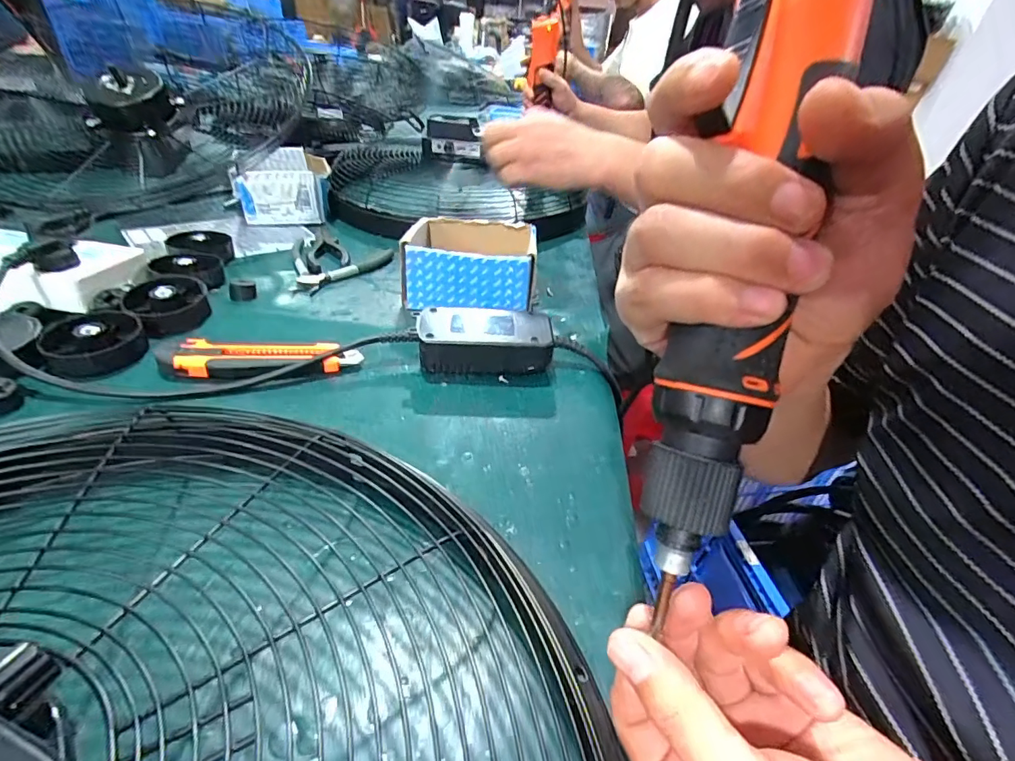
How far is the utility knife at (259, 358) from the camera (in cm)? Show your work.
Opposite edges: (156, 358), (364, 358)
True size parallel to the image plane ~ 17.5 cm
Size in the image = 364 - 156 = 208 px
Focal length ~ 480 px
Depth = focal length * true size / size in the image = 480 * 17.5 / 208 = 40.4 cm
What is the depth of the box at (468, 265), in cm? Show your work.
Opposite edges: (400, 265), (535, 265)
True size parallel to the image plane ~ 15.0 cm
Size in the image = 535 - 400 = 135 px
Depth = focal length * true size / size in the image = 480 * 15.0 / 135 = 53.3 cm
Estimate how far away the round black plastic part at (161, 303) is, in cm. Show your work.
Opposite edges: (122, 307), (211, 307)
True size parallel to the image plane ~ 8.3 cm
Size in the image = 211 - 122 = 89 px
Depth = focal length * true size / size in the image = 480 * 8.3 / 89 = 44.8 cm
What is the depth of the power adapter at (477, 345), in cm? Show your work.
Opposite edges: (418, 341), (553, 341)
True size parallel to the image plane ~ 12.1 cm
Size in the image = 553 - 418 = 135 px
Depth = focal length * true size / size in the image = 480 * 12.1 / 135 = 43.0 cm
